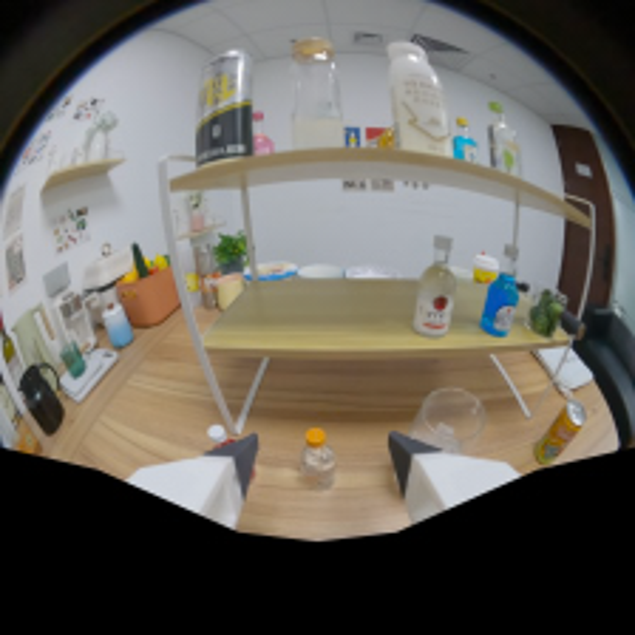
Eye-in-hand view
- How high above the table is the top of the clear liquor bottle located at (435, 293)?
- about 25.1 centimetres
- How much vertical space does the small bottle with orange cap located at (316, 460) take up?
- about 9.6 centimetres
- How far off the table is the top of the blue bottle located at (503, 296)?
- about 24.8 centimetres
